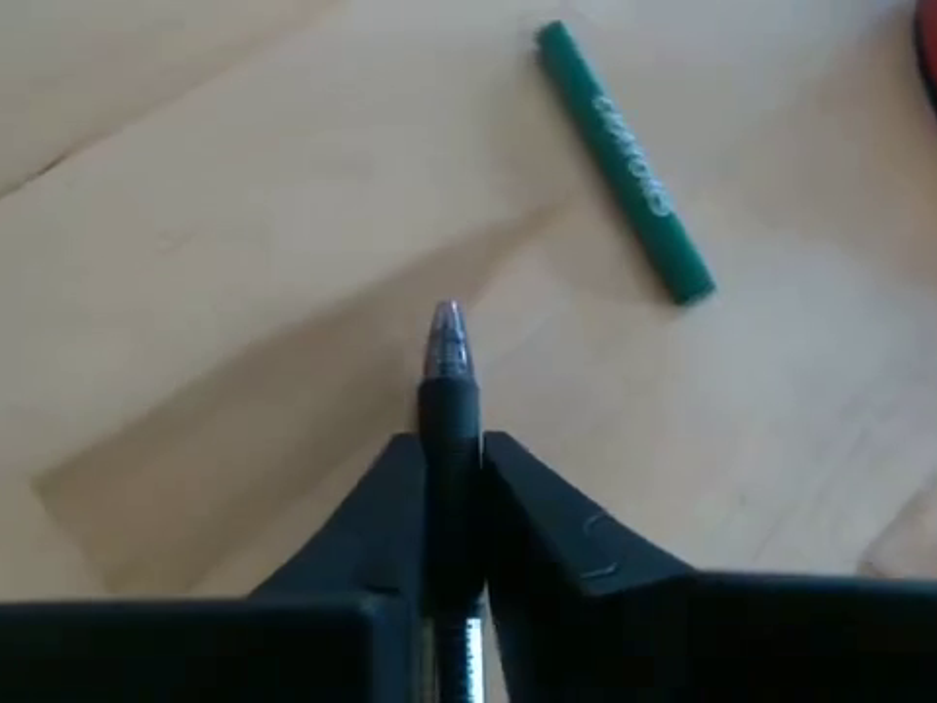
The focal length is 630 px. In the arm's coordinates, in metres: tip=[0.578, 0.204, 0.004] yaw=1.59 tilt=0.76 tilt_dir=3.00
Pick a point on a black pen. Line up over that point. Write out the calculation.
Black pen: at (449, 399)
Going straight down, the gripper lands at: (444, 464)
Offset right in the picture ≈ -0.005 m
Offset up in the picture ≈ 0.003 m
Picture right, in the arm's axes = (cos(yaw), sin(yaw)) = (cos(1.59), sin(1.59)) = (-0.019, 1.000)
Picture up, in the arm's axes = (-sin(yaw), cos(yaw)) = (-1.000, -0.019)
Move = offset right * picture right + offset up * picture up = -0.005 * (-0.019, 1.000) + 0.003 * (-1.000, -0.019) = (-0.003, -0.005) m
New position = tip + move = (0.578, 0.204) + (-0.003, -0.005) = (0.575, 0.199) m
Distance to move = sqrt((-0.003)^2 + (-0.005)^2) = 0.006 m
Lined up before the move (within 0.02 m)? 0.006 < 0.02, so yes
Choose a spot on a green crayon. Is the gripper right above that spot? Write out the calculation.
Green crayon: at (625, 161)
Going straight down, the gripper lands at: (444, 464)
Offset right in the picture ≈ 0.029 m
Offset up in the picture ≈ 0.049 m
Picture right, in the arm's axes = (cos(yaw), sin(yaw)) = (cos(1.59), sin(1.59)) = (-0.019, 1.000)
Picture up, in the arm's axes = (-sin(yaw), cos(yaw)) = (-1.000, -0.019)
Move = offset right * picture right + offset up * picture up = 0.029 * (-0.019, 1.000) + 0.049 * (-1.000, -0.019) = (-0.050, 0.028) m
New position = tip + move = (0.578, 0.204) + (-0.050, 0.028) = (0.528, 0.232) m
Distance to move = sqrt((-0.050)^2 + 0.028^2) = 0.057 m
Lined up (within 0.02 m)? 0.057 >= 0.02, so no
